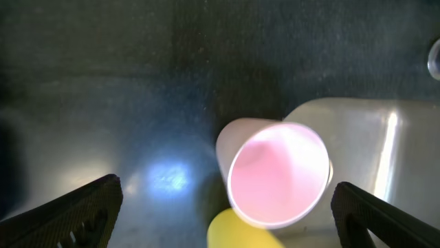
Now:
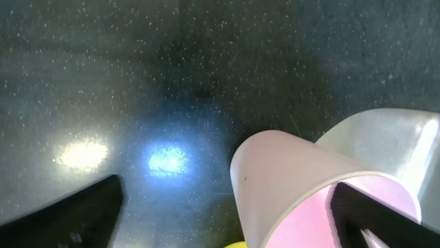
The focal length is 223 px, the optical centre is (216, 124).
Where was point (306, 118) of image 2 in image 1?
[268, 109]
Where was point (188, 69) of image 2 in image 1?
[180, 81]
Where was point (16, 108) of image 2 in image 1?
[68, 116]
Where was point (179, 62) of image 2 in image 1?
[173, 77]
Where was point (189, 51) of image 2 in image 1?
[180, 69]
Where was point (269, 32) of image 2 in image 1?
[232, 52]
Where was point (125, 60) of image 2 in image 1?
[138, 78]
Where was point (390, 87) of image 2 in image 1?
[326, 82]
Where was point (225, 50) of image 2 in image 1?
[204, 67]
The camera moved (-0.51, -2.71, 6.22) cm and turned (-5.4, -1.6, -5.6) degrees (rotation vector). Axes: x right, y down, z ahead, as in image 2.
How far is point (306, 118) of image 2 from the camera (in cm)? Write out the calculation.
In image 1: (268, 109)
Lens distortion: small
With the camera's turn undone = (268, 109) rotated by (5.4, 1.6, 5.6) degrees = (277, 93)
Parallax in x = 277 - 306 = -29 px
Pixels from centre = 277 - 216 = 61 px
Depth = (focal length × move right - pixels from centre × move ahead) / parallax = (223 × (-0.51) - 61 × 6.22) / (-29) = (-113.73 - 379.42) / (-29) = -493.15 / (-29) = 17.0 cm
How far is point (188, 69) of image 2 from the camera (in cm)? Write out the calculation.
In image 1: (180, 81)
Lens distortion: small
With the camera's turn undone = (180, 81) rotated by (5.4, 1.6, 5.6) degrees = (191, 56)
Parallax in y = 56 - 69 = -13 px
Pixels from centre = 56 - 124 = -68 px
Depth = (focal length × move down - pixels from centre × move ahead) / parallax = (223 × (-2.71) - (-68) × 6.22) / (-13) = (-604.33 - (-422.96)) / (-13) = -181.37 / (-13) = 14.0 cm
